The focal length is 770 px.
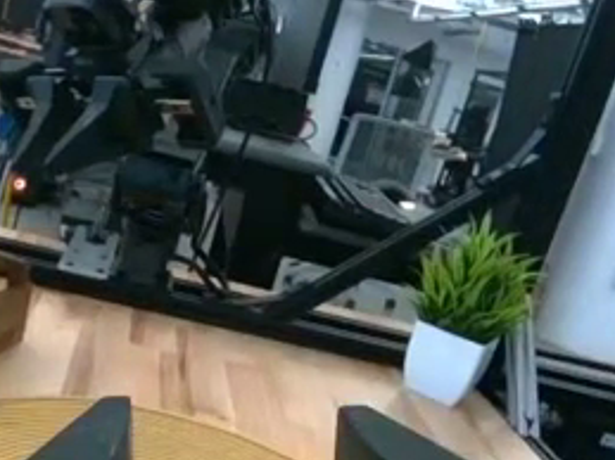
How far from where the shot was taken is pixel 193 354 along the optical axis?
1.621 feet

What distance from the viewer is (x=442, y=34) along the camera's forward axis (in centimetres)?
396.6

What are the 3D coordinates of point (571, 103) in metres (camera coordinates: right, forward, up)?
(0.222, 0.725, 0.107)

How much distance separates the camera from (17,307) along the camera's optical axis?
452 millimetres

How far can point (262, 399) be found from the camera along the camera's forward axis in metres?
0.468

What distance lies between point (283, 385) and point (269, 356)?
0.114ft

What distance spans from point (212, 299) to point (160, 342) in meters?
0.111

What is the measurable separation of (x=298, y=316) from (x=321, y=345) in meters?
0.038

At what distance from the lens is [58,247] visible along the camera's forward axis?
0.596 meters

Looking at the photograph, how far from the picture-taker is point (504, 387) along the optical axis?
63.9 centimetres

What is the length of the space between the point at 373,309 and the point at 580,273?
334.2 cm

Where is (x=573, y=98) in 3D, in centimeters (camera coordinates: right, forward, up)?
(22.3, 72.3, 11.1)

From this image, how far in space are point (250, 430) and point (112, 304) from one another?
157mm

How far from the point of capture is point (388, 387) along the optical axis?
1.806 ft

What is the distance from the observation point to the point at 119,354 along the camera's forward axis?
1.515ft

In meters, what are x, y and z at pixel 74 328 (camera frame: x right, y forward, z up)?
(-0.151, 0.478, -0.063)

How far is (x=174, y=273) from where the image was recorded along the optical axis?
62.8 centimetres
